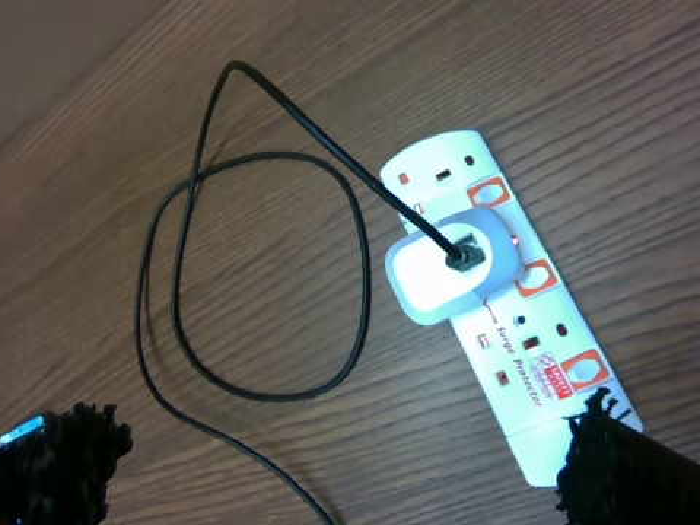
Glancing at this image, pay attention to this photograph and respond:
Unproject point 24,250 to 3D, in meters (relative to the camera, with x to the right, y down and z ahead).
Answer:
(-0.333, -0.013, 0.476)

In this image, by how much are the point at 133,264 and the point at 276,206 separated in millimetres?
151

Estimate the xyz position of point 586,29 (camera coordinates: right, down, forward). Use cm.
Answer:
(14.3, -14.1, 28.4)

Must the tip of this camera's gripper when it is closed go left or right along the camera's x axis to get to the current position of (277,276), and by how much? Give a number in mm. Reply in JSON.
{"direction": "left", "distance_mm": 53}

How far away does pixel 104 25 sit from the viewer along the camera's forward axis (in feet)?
1.399

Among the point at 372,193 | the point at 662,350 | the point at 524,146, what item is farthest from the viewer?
the point at 372,193

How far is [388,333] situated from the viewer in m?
0.316

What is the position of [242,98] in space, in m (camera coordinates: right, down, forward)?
(-0.087, -0.133, 0.382)

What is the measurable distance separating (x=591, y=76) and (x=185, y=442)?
1.263 feet

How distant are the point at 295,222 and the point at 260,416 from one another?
5.74 inches

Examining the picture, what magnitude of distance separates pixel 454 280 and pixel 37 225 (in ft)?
1.431

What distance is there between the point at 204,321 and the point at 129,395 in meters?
0.102

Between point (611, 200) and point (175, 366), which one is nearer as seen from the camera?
point (611, 200)

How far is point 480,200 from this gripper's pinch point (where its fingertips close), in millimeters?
208

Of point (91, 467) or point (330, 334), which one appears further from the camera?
point (330, 334)

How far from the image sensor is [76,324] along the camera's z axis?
0.435 metres

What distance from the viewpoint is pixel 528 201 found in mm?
289

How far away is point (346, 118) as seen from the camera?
343mm

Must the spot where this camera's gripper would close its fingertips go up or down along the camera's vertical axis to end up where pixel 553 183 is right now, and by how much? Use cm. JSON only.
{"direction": "up", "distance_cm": 8.2}

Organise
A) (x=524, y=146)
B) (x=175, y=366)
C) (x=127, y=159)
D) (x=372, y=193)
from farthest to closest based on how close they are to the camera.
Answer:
(x=127, y=159) → (x=175, y=366) → (x=372, y=193) → (x=524, y=146)

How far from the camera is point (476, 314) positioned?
0.269 metres

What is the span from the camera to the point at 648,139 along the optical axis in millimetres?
266

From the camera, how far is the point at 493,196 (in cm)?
27.4

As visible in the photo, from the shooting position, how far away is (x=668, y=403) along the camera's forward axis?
0.252 metres

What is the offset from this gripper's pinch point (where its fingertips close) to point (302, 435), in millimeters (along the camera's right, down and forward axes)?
(-33, 88, 239)

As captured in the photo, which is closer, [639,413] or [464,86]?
[639,413]

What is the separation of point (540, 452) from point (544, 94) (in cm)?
21.0
